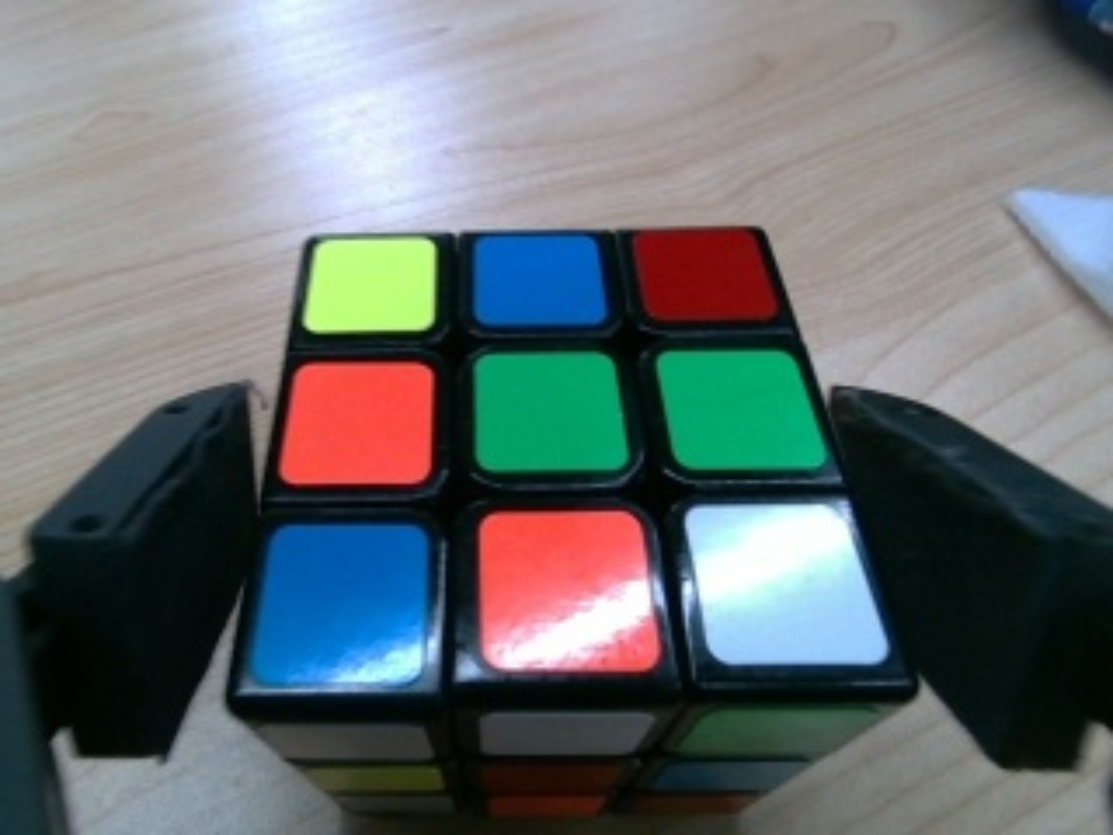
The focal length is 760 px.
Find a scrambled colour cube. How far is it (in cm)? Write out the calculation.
Location: (558, 471)
Endpoints: (263, 528), (854, 518)
Size in pixels = √((854 - 263)² + (528 - 518)²) = 591 px
Actual size ≈ 4.8 cm
Distance from the camera = focal length × actual size / size in pixels = 760 × 4.8 / 591 = 6.2 cm
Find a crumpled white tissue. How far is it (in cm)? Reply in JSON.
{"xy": [1111, 262], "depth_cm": 15.8}
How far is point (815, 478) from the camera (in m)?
0.063
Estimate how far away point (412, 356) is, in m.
0.073
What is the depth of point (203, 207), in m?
0.185
